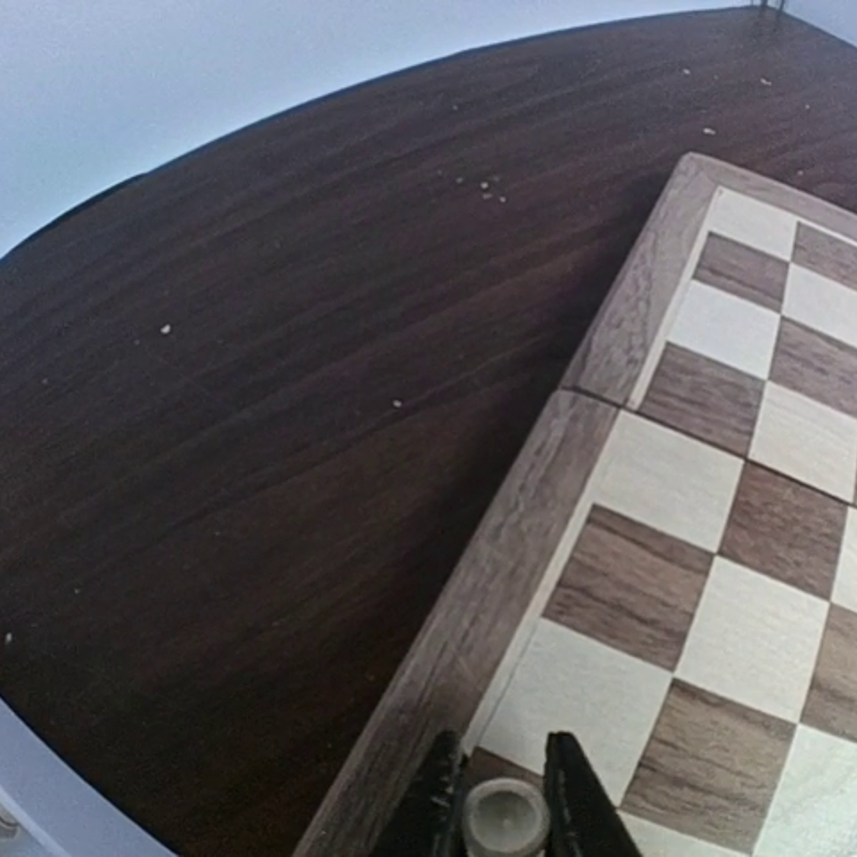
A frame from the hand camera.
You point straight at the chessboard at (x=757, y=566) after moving 0.057 meters right and 0.009 meters up.
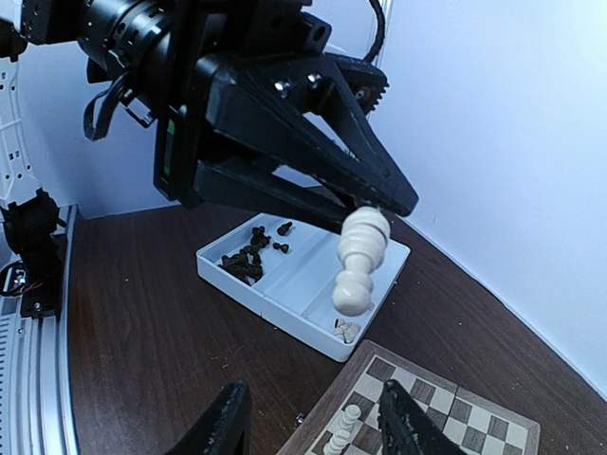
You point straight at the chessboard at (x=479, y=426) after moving 0.206 meters right and 0.257 meters down.
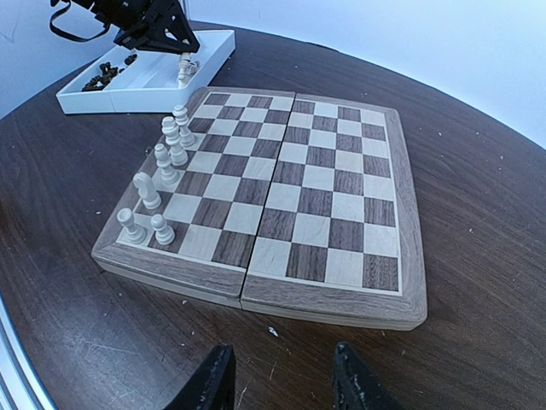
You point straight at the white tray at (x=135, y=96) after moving 0.213 meters left and 0.081 meters up.
